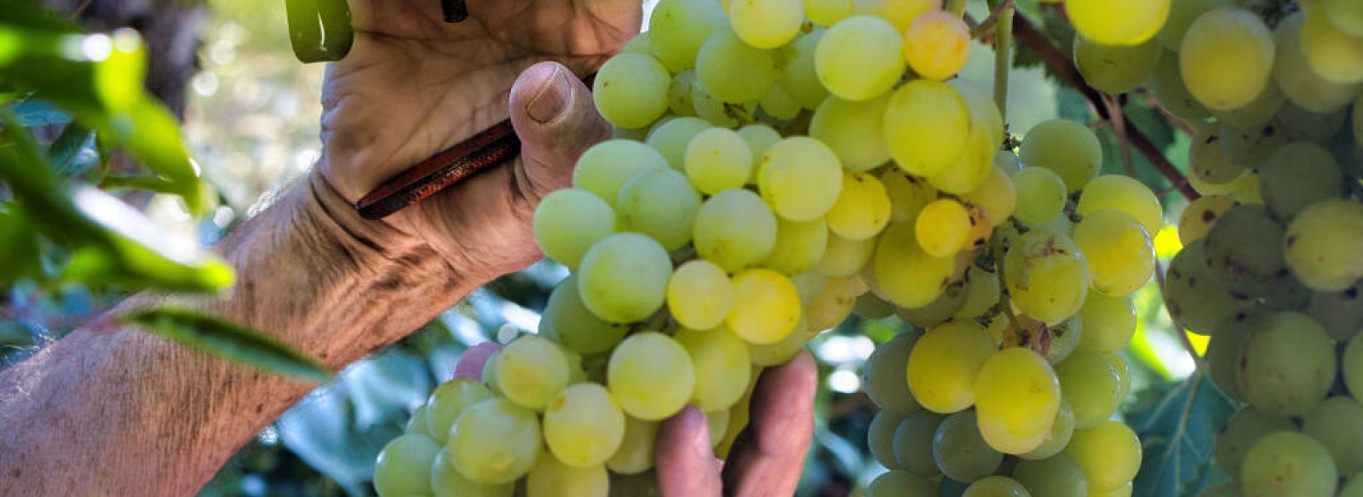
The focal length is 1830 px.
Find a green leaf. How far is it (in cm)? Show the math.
Pixel: (228, 342)
Endpoints: (119, 317), (329, 374)
Size in the image = √((329 - 119)² + (374 - 317)²) = 218 px
Physical size ≈ 4.5 cm
Distance from the camera = focal length · physical size / size in the image = 1830 · 4.5 / 218 = 37.8 cm
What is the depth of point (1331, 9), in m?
0.422
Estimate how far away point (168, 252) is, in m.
0.342
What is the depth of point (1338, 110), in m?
0.449
